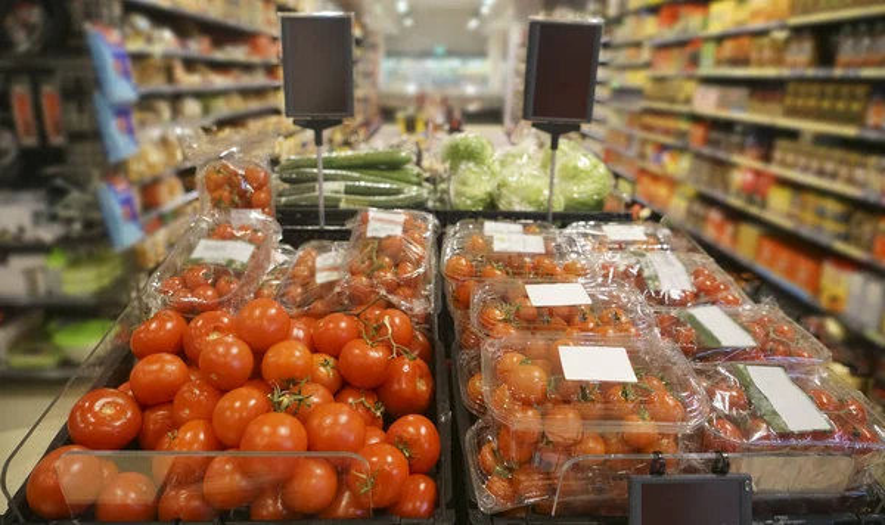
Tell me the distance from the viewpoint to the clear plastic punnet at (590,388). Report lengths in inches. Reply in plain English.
29.1 inches.
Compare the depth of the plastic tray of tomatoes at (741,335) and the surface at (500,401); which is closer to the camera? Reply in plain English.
The surface at (500,401), it seems.
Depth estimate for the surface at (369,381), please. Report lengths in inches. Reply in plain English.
About 31.1 inches.
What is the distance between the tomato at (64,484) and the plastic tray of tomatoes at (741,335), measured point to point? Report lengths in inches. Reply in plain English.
It's about 26.6 inches.
